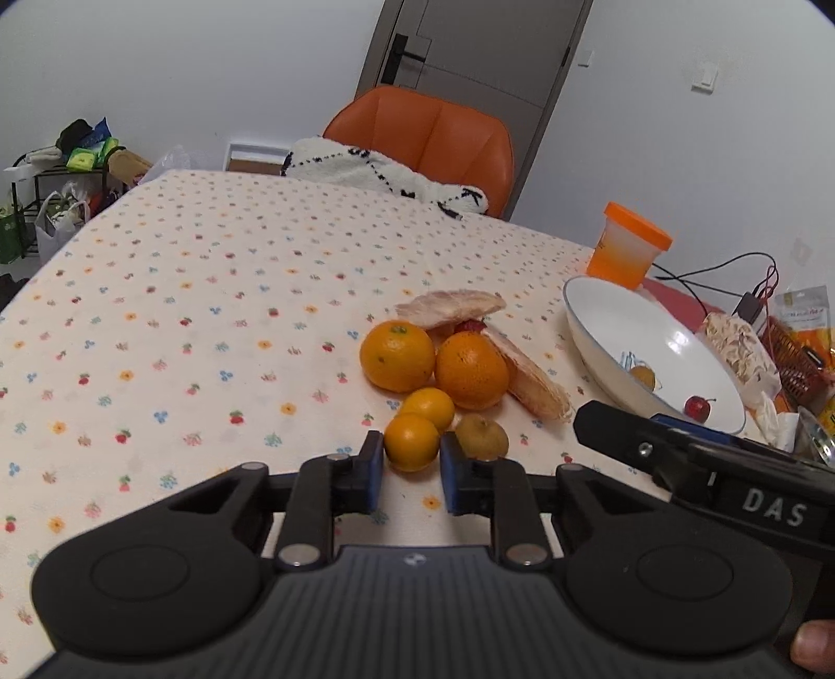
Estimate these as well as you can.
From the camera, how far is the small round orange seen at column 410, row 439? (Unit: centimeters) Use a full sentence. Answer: In camera coordinates, the small round orange seen at column 410, row 439 has a depth of 14.5 cm.
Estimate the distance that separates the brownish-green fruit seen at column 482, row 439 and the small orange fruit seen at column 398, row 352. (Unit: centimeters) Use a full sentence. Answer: The segment joining the brownish-green fruit seen at column 482, row 439 and the small orange fruit seen at column 398, row 352 has a length of 5.9 cm.
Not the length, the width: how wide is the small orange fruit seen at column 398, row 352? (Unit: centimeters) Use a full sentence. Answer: A grasp on the small orange fruit seen at column 398, row 352 requires a jaw opening of about 3.8 cm.
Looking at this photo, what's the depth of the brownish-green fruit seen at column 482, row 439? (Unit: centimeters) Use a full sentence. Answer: As far as I can tell, the brownish-green fruit seen at column 482, row 439 is 16.7 cm from the camera.
